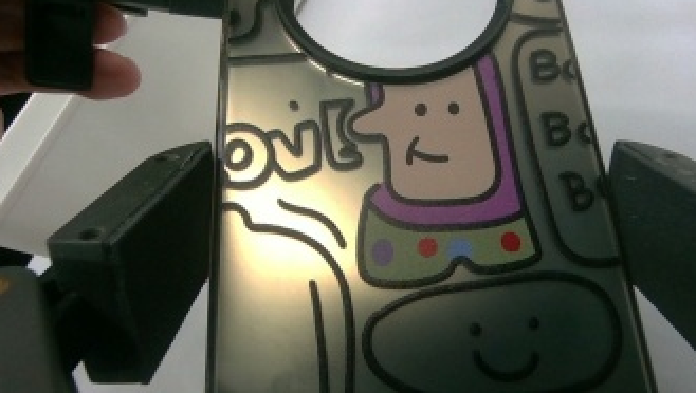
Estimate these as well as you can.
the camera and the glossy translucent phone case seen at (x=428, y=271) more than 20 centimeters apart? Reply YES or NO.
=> NO
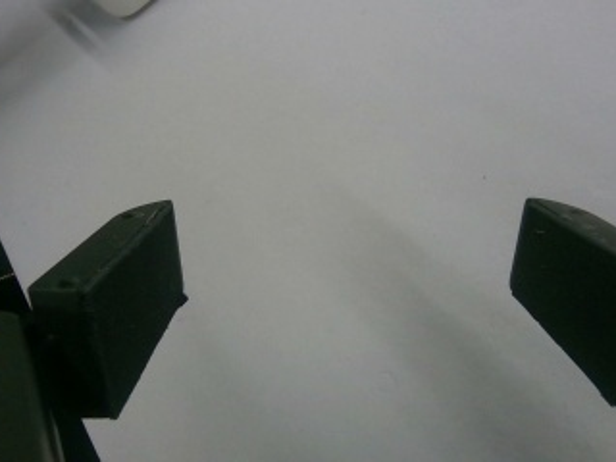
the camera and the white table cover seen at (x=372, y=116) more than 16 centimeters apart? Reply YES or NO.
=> YES
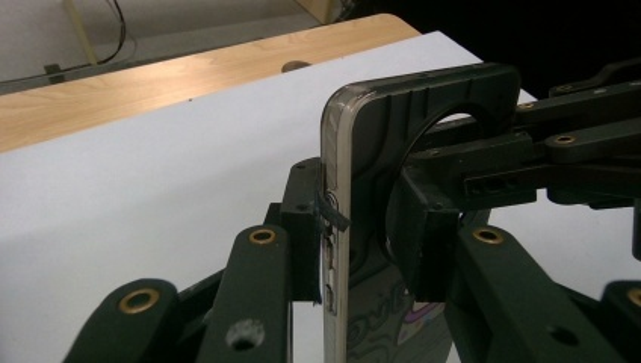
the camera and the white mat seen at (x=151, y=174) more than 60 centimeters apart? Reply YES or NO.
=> NO
